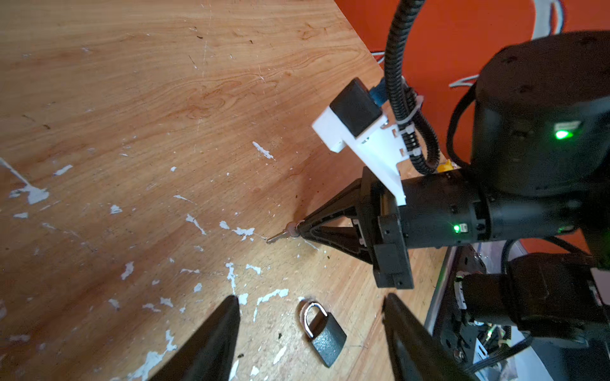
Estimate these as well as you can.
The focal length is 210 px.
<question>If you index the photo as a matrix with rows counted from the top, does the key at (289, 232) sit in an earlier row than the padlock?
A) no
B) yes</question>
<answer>B) yes</answer>
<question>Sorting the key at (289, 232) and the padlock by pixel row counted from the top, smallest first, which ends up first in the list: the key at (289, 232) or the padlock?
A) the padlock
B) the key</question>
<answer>B) the key</answer>
